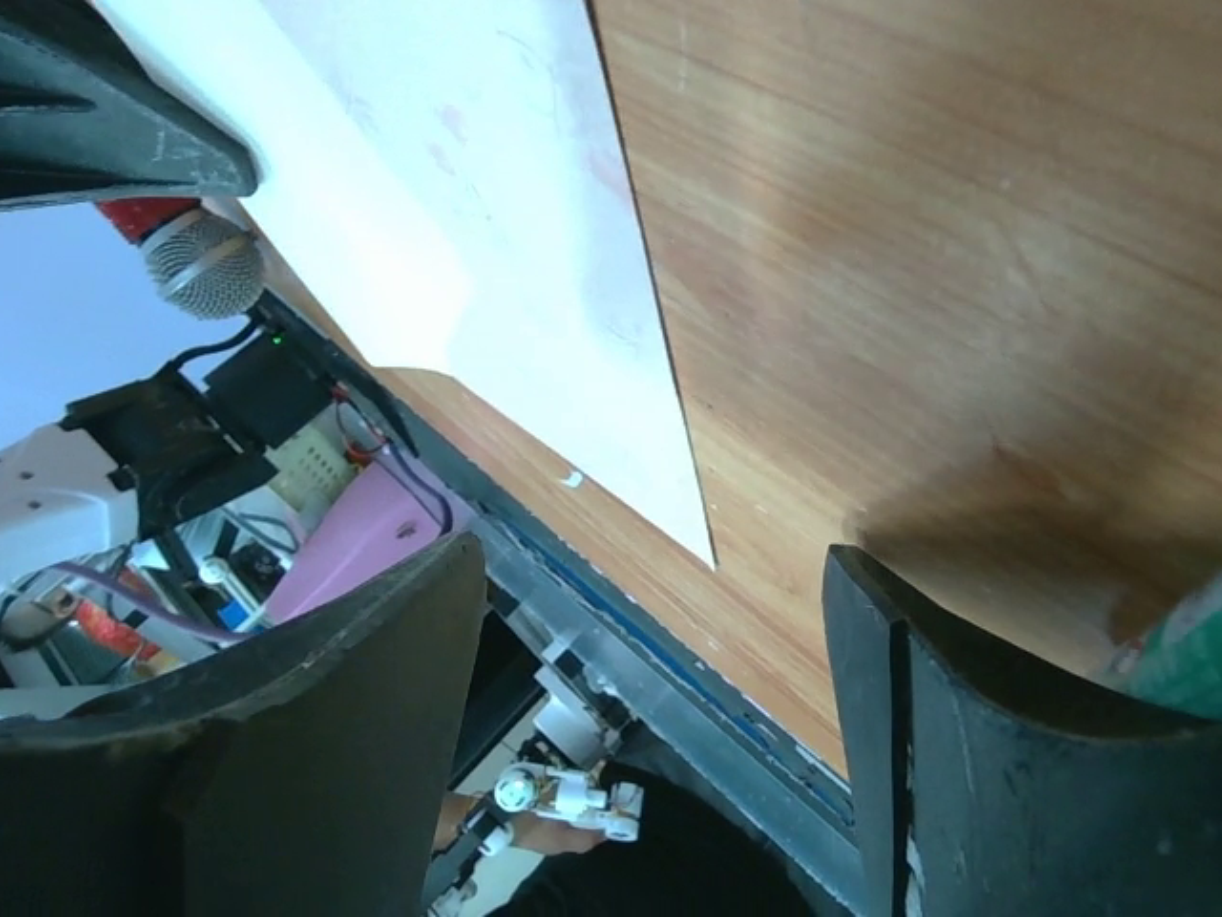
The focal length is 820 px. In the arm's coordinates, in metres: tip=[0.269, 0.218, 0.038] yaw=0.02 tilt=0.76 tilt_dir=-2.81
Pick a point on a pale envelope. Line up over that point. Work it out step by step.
Pale envelope: pixel (493, 249)
Going straight down, the gripper lands at: (742, 458)
Gap right in the image ≈ -0.068 m
Gap up in the image ≈ 0.008 m
Image right, in the arm's axes = (cos(yaw), sin(yaw)) = (cos(0.02), sin(0.02)) = (1.000, 0.020)
Image up, in the arm's axes = (-sin(yaw), cos(yaw)) = (-0.020, 1.000)
Move = gap right × image right + gap up × image up = -0.068 × (1.000, 0.020) + 0.008 × (-0.020, 1.000) = (-0.068, 0.007) m
New position = tip + move = (0.269, 0.218) + (-0.068, 0.007) = (0.201, 0.225) m
Distance to move = √((-0.068)² + 0.007²) = 0.068 m
Already lined up (within 0.02 m)? 0.068 ≥ 0.02, so no
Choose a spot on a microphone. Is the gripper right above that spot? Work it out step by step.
Microphone: pixel (199, 258)
Going straight down, the gripper lands at: (742, 458)
Gap right in the image ≈ -0.303 m
Gap up in the image ≈ -0.153 m (measured in the arm's xy plane; from this camera angle, the point appears above the landing spot)
Image right, in the arm's axes = (cos(yaw), sin(yaw)) = (cos(0.02), sin(0.02)) = (1.000, 0.020)
Image up, in the arm's axes = (-sin(yaw), cos(yaw)) = (-0.020, 1.000)
Move = gap right × image right + gap up × image up = -0.303 × (1.000, 0.020) + (-0.153) × (-0.020, 1.000) = (-0.300, -0.159) m
New position = tip + move = (0.269, 0.218) + (-0.300, -0.159) = (-0.031, 0.059) m
Distance to move = √((-0.300)² + (-0.159)²) = 0.340 m
Lined up (within 0.02 m)? 0.340 ≥ 0.02, so no
